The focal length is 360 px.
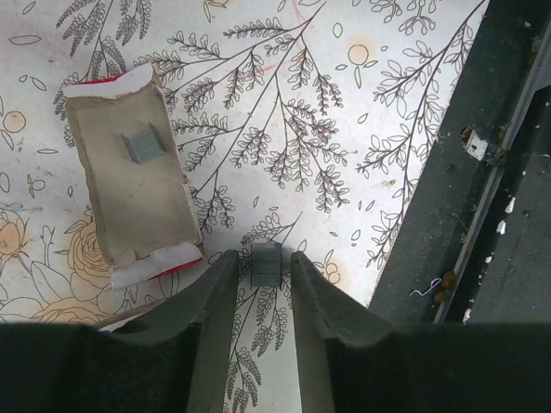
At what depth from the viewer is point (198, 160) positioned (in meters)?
0.15

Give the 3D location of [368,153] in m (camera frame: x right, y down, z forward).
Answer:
(0.040, -0.023, 0.156)

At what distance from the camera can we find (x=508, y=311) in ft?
0.51

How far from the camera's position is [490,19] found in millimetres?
176

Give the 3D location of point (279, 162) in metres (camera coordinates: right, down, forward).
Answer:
(0.002, -0.018, 0.154)

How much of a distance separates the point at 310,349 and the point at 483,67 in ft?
0.56

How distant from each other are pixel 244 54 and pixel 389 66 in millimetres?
63

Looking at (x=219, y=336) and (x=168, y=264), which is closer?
(x=219, y=336)

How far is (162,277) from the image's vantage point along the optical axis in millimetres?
150

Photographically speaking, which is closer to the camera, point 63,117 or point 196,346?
point 196,346

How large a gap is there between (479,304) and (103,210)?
0.541 ft

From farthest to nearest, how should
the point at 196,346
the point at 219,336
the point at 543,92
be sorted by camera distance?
the point at 543,92 → the point at 219,336 → the point at 196,346

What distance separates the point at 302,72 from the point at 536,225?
122 mm

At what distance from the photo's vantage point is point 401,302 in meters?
0.17

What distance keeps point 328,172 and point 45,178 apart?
0.12m

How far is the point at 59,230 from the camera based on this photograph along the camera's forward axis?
0.487ft

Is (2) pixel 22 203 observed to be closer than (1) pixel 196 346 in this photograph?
No

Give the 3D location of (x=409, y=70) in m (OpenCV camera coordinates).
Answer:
(0.058, -0.059, 0.158)

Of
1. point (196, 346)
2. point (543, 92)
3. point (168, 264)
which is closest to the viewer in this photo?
point (196, 346)

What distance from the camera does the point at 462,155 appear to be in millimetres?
176

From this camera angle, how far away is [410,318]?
0.17 metres

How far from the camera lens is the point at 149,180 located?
0.15 meters

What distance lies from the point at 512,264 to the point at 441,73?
8.9cm
